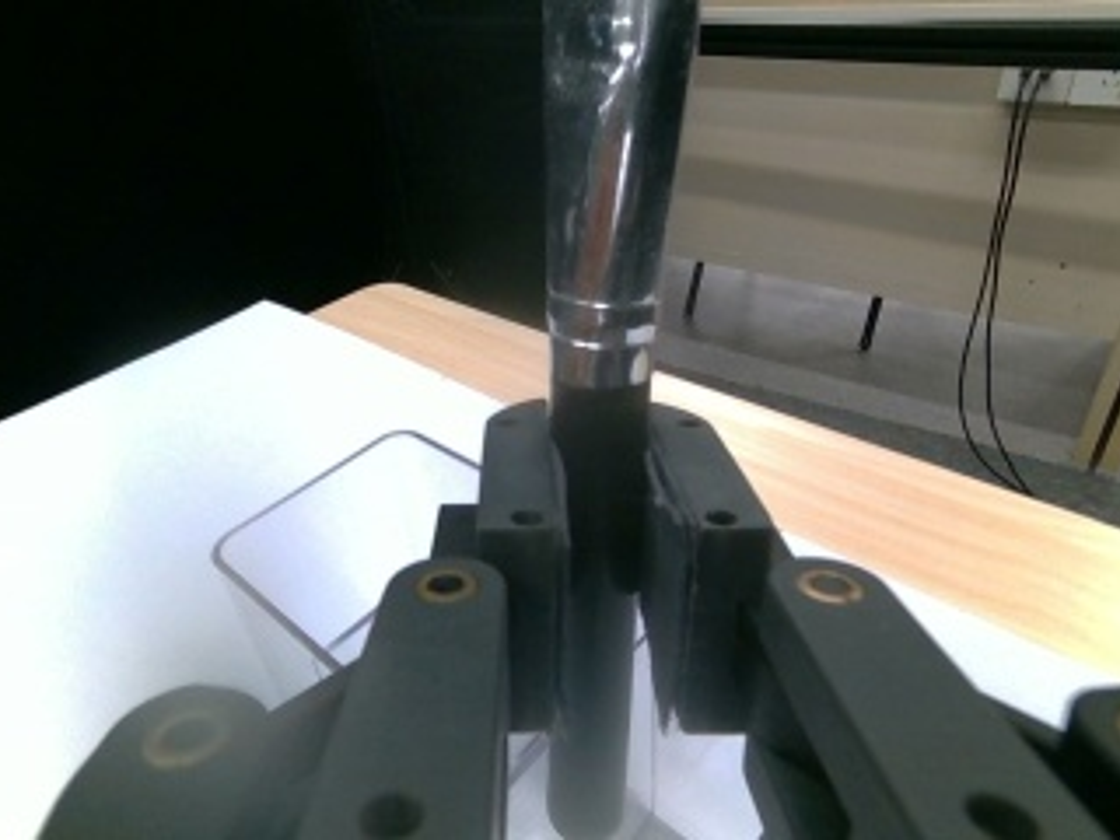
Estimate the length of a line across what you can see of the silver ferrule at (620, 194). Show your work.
Real span ≈ 1.2 cm
Edges: (547, 194), (670, 194)
Span in pixels = 670 − 547 = 123 px
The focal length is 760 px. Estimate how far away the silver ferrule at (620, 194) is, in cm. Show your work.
Distance = focal length × real span / span in pixels = 760 × 1.2 / 123 = 7.4 cm
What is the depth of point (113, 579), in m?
0.315
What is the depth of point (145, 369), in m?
0.468
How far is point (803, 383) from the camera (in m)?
1.576
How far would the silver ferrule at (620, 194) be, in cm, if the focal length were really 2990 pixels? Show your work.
Distance = focal length × real span / span in pixels = 2990 × 1.2 / 123 = 29.2 cm
